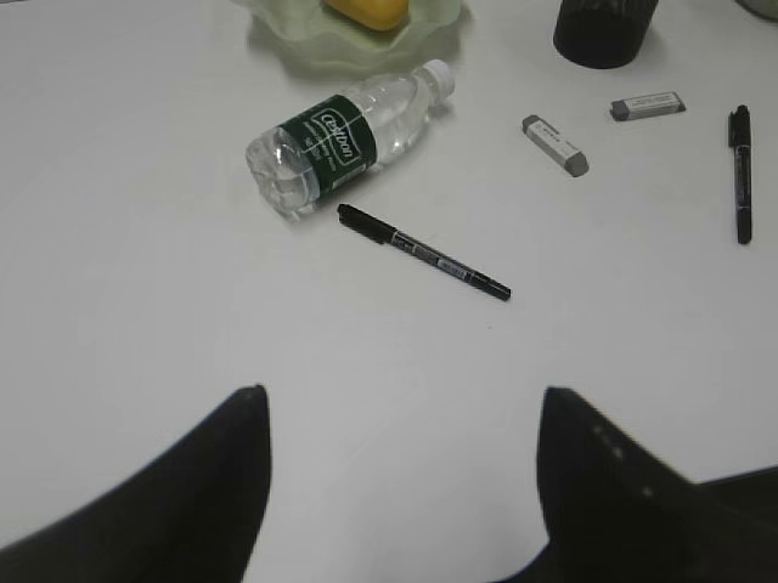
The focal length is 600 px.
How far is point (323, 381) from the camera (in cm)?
37.2
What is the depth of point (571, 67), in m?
0.537
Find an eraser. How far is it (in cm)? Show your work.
Location: (539, 130)
Edges: (526, 119), (586, 172)
Size in pixels = sqrt((586 - 526)**2 + (172 - 119)**2) = 80 px
Actual size ~ 6.5 cm
Distance from the camera = focal length * actual size / size in pixels = 600 * 6.5 / 80 = 48.8 cm
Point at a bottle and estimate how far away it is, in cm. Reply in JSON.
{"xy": [366, 124], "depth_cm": 43.0}
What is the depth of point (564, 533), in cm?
10.4
